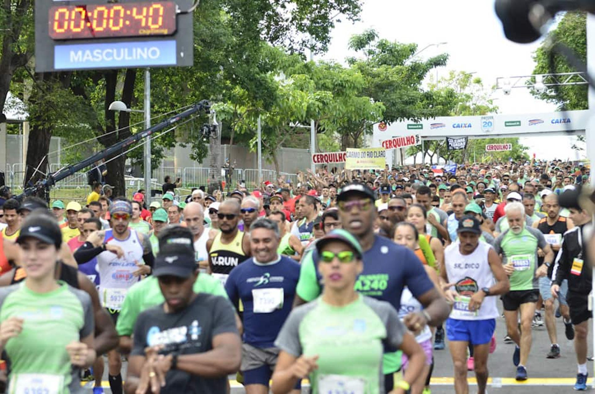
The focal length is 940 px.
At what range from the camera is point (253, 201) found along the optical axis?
10.3 m

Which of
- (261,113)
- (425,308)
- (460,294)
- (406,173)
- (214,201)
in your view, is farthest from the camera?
(406,173)

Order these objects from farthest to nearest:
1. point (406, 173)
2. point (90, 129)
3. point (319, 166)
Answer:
1. point (319, 166)
2. point (406, 173)
3. point (90, 129)

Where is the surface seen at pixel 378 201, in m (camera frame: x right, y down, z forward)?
(1.43, 0.08, 16.48)

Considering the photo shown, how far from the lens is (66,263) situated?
5.37 meters

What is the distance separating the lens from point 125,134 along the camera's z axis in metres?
24.1

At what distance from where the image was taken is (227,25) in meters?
22.6

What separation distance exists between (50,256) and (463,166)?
56522 millimetres

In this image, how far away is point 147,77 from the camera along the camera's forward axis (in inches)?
913

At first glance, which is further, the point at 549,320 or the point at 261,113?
the point at 261,113

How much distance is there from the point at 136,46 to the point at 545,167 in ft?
158

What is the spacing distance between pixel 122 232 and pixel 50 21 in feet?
20.1

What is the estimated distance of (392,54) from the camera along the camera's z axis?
167 feet

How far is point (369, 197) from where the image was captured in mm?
5281

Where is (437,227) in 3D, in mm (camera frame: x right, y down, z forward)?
(1821, 392, 12219)

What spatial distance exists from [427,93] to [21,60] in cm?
3506

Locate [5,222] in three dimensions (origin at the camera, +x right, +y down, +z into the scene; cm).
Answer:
(-355, 30, 1137)

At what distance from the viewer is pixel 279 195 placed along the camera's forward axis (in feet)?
55.2

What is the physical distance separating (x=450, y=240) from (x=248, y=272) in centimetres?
600

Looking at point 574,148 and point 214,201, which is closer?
point 574,148

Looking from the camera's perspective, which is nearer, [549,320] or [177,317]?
[177,317]

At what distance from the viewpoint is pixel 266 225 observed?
7.01m

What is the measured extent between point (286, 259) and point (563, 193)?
4272mm
